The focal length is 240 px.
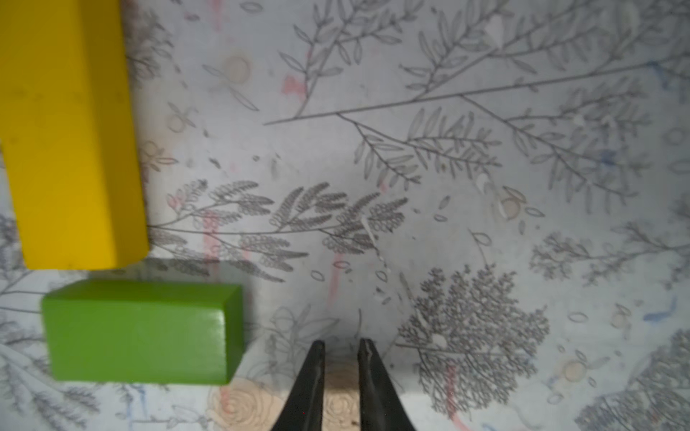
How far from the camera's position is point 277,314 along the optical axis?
0.312 feet

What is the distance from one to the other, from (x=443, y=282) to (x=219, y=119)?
0.099 m

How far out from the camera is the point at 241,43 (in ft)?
0.264

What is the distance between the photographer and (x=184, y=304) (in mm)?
78

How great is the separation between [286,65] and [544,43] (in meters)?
0.087

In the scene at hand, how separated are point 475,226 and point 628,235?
5.8 cm

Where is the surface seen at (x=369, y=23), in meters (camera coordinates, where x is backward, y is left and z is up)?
(-0.080, -0.009, 0.059)

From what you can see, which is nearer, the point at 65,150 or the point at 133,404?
the point at 65,150

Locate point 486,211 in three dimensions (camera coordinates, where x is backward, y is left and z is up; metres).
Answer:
(-0.090, -0.054, 0.002)

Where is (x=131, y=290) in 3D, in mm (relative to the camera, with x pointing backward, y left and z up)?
(-85, 74, -25)

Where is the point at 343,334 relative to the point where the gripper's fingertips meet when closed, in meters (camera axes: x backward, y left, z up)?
(-0.001, 0.000, 0.006)

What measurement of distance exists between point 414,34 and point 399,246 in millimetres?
68

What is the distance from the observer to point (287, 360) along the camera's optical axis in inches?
3.87

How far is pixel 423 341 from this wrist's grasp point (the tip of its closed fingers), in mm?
32

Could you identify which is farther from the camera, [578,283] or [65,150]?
[578,283]

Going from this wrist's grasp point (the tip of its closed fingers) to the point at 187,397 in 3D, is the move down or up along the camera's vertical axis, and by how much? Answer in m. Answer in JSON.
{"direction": "down", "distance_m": 0.020}

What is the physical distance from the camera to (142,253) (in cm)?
8.6

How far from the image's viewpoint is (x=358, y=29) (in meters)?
0.080

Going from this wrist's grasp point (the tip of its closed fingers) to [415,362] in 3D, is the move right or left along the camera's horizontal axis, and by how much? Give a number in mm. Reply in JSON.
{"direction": "right", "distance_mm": 30}

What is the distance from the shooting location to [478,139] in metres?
0.086

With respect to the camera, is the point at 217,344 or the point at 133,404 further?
the point at 133,404

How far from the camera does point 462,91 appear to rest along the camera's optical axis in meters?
0.083

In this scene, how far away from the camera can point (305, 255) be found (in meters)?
0.092

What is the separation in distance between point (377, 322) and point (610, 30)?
12.4 centimetres
